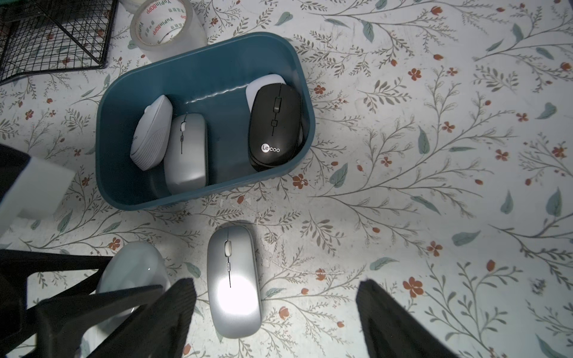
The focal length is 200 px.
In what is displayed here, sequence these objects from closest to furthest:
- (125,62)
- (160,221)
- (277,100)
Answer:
(277,100) < (160,221) < (125,62)

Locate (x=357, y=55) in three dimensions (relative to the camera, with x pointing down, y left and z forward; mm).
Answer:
(-162, -115, 289)

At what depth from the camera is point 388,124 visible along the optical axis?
261 mm

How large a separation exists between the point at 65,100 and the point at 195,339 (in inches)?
15.98

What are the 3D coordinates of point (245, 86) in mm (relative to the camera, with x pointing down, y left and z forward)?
(-122, 49, 294)

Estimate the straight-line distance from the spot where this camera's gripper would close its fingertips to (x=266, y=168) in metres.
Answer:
0.15

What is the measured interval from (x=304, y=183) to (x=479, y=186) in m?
0.20

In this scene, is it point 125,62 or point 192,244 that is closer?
point 192,244

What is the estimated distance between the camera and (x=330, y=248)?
0.24 meters

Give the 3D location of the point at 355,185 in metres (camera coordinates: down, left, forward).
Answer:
(0.012, -0.096, 0.249)

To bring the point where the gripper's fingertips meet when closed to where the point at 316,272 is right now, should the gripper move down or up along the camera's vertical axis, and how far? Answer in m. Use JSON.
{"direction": "down", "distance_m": 0.054}

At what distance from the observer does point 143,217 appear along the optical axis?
272mm

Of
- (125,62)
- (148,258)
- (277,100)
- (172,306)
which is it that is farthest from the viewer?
(125,62)

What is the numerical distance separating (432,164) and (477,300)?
139 millimetres

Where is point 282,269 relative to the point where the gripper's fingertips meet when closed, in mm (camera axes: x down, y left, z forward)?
(53, -4, 142)

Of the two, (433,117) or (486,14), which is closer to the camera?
(433,117)

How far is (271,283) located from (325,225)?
9.0 centimetres

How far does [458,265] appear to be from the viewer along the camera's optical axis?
0.22 m

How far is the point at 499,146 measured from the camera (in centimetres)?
23.9

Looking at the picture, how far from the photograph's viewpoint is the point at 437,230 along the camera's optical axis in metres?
0.23

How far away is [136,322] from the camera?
0.07 m

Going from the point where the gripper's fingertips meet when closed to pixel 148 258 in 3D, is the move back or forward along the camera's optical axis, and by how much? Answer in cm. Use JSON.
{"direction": "forward", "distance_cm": 8.1}

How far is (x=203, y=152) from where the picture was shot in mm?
255

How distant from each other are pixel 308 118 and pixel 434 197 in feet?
0.57

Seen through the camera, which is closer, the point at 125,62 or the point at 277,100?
the point at 277,100

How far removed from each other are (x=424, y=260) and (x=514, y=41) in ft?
0.98

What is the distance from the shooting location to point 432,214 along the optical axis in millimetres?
231
